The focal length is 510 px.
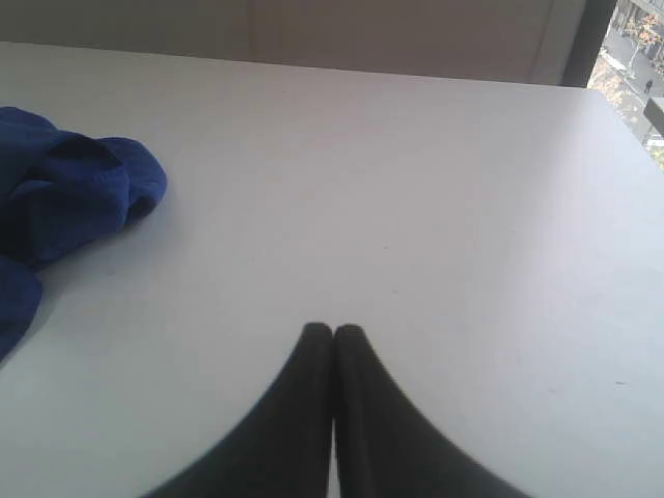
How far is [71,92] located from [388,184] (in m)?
0.41

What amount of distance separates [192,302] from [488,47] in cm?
81.0

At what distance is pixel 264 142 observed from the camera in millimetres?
529

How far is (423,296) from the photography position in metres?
0.35

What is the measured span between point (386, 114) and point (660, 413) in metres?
0.41

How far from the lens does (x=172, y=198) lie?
0.44 metres

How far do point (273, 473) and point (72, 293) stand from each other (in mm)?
327

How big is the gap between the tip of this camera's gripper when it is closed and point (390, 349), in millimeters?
201

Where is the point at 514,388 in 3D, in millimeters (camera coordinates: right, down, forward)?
(105, 92, 294)

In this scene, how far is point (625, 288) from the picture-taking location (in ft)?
1.20

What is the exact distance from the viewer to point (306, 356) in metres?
0.10

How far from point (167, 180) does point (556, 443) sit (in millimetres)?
363

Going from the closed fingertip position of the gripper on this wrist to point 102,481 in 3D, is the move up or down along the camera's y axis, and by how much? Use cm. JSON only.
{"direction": "down", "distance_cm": 8.8}

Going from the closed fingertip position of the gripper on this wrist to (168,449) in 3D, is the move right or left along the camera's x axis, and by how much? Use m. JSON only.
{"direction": "left", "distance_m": 0.080}

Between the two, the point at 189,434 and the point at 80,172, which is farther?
the point at 80,172

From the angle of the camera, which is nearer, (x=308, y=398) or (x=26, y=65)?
(x=308, y=398)

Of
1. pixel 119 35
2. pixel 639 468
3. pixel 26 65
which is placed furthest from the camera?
pixel 119 35

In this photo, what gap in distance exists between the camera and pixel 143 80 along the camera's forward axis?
0.66 metres

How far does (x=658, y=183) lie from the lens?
487 millimetres

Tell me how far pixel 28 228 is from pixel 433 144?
37.4 centimetres

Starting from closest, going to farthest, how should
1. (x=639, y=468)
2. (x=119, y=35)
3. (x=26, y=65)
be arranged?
1. (x=639, y=468)
2. (x=26, y=65)
3. (x=119, y=35)

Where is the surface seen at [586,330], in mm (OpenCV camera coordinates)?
(165, 66, 332)

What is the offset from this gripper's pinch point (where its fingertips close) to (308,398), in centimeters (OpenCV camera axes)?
(-0.3, -0.4, -3.7)

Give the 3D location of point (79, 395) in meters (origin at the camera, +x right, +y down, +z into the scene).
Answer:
(-0.137, 0.092, 0.281)

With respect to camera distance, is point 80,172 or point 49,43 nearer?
point 80,172

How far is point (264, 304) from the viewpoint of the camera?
341mm

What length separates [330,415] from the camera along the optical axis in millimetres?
93
